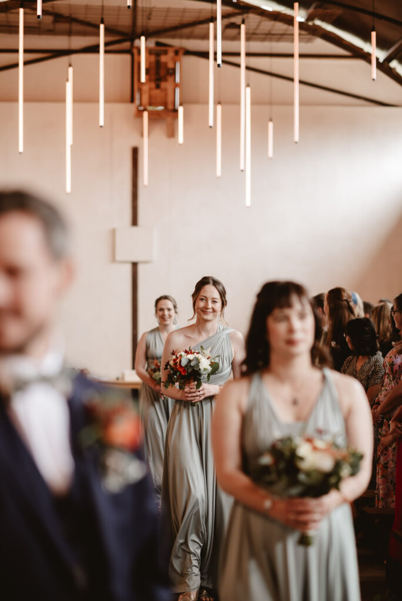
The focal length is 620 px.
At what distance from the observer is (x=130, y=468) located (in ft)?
3.76

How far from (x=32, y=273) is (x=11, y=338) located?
122 mm

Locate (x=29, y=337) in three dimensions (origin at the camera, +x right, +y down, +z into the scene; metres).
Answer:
(-0.30, 0.07, 1.10)

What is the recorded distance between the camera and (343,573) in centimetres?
212

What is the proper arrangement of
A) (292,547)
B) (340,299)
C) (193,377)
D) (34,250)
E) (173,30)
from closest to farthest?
1. (34,250)
2. (292,547)
3. (193,377)
4. (340,299)
5. (173,30)

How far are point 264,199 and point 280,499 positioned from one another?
890 cm

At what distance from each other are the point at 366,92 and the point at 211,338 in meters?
7.77

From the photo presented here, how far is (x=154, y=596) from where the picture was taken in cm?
117

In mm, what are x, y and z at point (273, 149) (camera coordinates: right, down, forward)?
(1236, -2567, 10586)

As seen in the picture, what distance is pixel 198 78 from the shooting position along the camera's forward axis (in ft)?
34.4

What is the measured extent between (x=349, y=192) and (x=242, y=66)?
153 inches

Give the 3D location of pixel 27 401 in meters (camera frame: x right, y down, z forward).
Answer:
(-0.31, 0.18, 1.11)

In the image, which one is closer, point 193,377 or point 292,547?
point 292,547

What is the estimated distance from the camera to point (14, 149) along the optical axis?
10383 millimetres

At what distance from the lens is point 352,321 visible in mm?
5250

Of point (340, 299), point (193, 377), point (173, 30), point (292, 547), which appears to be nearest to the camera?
point (292, 547)

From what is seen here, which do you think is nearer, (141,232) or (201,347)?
(201,347)

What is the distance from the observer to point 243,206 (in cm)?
1053

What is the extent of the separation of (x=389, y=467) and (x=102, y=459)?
14.2 ft

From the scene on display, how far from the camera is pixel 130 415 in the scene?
1155mm

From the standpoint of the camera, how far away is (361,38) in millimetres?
9172

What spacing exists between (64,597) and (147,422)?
19.0 feet

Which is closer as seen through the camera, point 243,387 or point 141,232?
point 243,387
